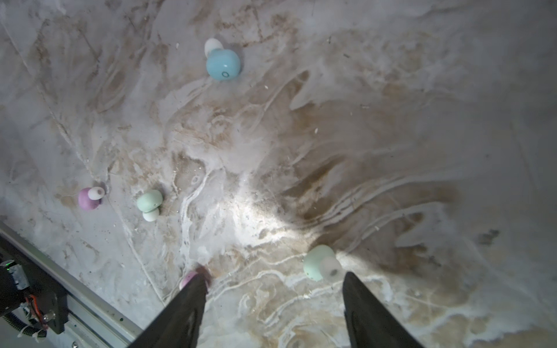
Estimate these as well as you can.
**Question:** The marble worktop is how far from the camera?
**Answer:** 0.097 m, roughly.

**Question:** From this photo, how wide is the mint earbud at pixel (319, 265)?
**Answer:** I'd estimate 0.021 m.

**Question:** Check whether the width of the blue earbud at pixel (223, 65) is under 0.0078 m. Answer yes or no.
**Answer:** No.

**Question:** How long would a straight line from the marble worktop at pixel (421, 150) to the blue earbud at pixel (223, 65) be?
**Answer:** 0.116 m

